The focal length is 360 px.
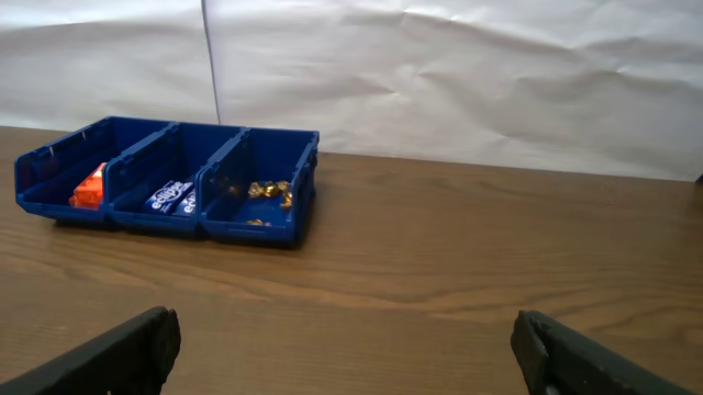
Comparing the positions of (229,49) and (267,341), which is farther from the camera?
(229,49)

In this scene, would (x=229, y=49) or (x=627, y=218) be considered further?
(x=229, y=49)

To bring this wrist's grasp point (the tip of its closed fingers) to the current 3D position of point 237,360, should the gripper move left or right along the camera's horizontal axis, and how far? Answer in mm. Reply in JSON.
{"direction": "left", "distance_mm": 85}

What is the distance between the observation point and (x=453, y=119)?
568 millimetres

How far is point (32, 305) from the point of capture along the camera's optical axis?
1.005 feet

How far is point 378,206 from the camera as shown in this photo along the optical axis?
477mm

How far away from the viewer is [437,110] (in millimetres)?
563

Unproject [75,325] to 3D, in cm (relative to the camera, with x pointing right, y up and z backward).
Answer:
(-22.3, -10.2, -29.1)

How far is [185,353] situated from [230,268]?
0.099 meters

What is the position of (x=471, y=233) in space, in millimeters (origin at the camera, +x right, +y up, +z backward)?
(148, -39, -435)

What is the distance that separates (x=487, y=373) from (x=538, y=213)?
0.936 ft

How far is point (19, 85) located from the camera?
0.623 m

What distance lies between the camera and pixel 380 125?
584 millimetres

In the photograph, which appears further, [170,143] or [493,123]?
[493,123]

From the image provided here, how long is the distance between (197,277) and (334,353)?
0.157m

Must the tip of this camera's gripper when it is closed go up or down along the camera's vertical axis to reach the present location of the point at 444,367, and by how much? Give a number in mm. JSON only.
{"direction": "down", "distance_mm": 98}

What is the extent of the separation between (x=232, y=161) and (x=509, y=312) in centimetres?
33.0

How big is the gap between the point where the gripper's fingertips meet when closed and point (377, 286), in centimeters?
25.6

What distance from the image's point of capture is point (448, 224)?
0.449 metres

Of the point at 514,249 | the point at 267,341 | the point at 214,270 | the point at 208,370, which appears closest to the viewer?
the point at 208,370

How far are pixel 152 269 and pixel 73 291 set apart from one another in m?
0.065

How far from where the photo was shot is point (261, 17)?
518mm

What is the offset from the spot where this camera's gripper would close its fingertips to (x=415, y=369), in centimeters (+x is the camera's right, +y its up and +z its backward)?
(5.0, -9.8, -17.4)

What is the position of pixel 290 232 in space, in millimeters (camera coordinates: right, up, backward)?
(-59, -31, -360)

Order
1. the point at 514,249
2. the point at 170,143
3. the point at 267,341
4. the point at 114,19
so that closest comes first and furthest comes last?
the point at 267,341, the point at 514,249, the point at 170,143, the point at 114,19

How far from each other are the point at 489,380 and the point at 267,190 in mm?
328

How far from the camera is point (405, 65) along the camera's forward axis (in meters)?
0.533
